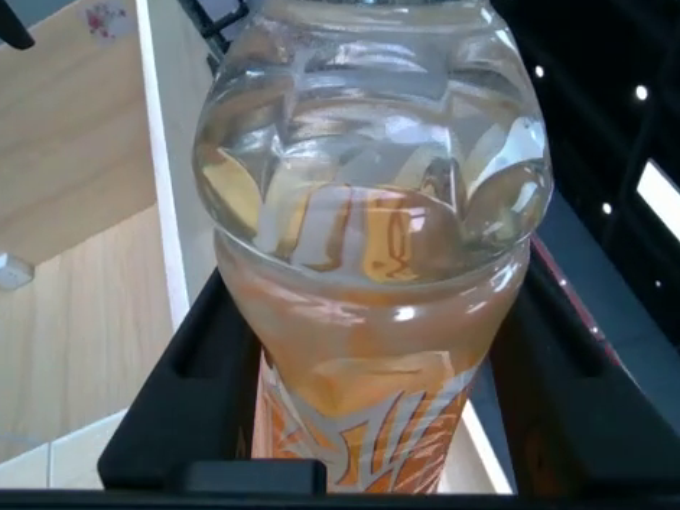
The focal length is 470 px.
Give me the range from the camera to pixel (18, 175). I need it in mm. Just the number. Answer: 1119
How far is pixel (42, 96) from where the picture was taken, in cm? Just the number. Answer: 100.7
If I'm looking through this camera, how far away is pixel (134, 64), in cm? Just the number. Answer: 99.0
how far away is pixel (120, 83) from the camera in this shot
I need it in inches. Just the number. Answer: 39.8
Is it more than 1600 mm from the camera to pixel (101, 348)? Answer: Nope.
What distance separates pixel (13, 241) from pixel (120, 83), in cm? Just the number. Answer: 57.1
